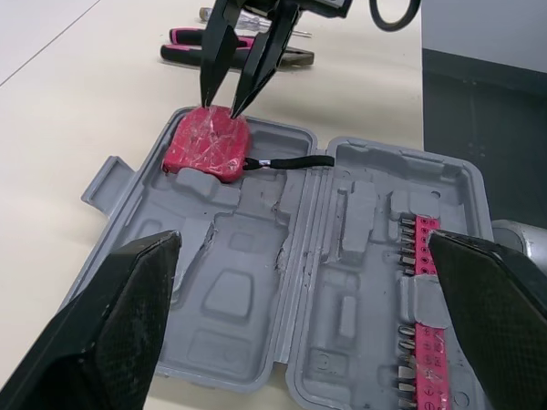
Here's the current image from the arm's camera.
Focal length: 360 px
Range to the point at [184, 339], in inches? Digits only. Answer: 8.0
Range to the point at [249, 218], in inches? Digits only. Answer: 10.0
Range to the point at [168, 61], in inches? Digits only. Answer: 14.8
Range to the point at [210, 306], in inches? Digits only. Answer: 8.4
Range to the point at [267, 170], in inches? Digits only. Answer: 11.1
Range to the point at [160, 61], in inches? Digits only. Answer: 14.8
